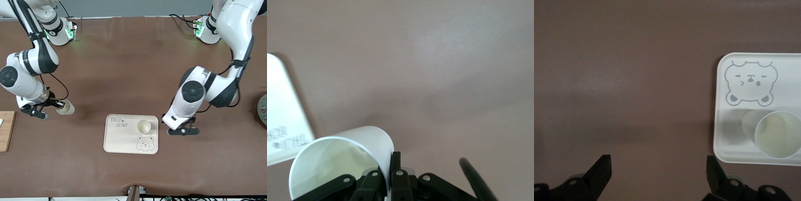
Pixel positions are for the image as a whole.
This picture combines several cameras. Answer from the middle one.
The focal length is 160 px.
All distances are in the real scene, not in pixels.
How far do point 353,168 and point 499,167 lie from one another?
0.297 meters

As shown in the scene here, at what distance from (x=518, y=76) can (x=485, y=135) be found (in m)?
0.126

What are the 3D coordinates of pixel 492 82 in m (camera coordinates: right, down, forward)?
(0.171, -0.035, 0.299)

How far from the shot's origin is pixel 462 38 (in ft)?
0.955

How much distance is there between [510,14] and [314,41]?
0.363 metres

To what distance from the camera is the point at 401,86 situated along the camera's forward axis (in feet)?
1.031

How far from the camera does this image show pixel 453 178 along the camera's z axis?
1.108ft

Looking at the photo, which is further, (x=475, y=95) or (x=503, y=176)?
(x=503, y=176)

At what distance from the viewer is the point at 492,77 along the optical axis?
29.8 cm

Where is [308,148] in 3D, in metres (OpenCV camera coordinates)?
(-0.072, 0.036, 0.124)

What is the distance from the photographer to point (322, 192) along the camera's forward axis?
97mm

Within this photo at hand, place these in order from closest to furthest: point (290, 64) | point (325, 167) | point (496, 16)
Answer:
point (325, 167) → point (496, 16) → point (290, 64)

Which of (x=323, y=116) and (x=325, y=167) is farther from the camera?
(x=323, y=116)

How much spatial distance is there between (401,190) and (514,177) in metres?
0.345

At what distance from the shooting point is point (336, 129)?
0.340 metres

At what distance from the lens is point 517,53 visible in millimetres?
288

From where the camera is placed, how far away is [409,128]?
0.327m

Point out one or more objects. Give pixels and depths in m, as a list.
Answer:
- tray [284, 121]: 0.344 m
